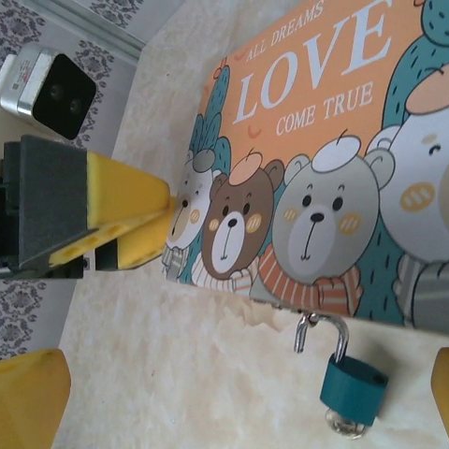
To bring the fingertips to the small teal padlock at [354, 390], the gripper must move forty-two millimetres to the right, fifty-two millimetres down and thirty-seven millimetres forward.
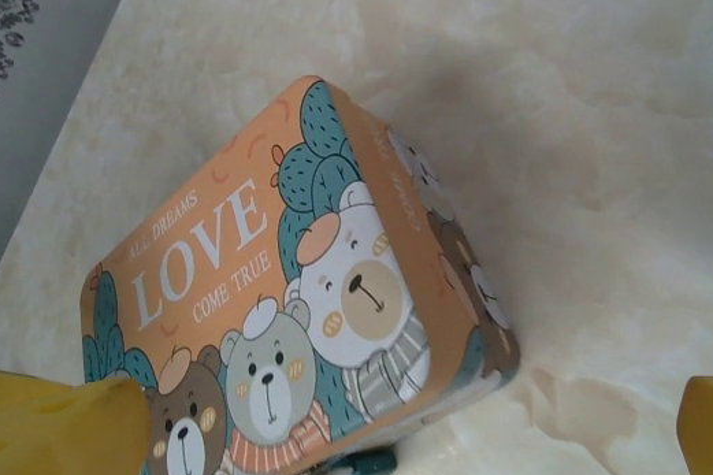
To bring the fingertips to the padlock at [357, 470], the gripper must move twenty-one millimetres to the left, one hundred fifteen millimetres down and seventy-six millimetres forward.
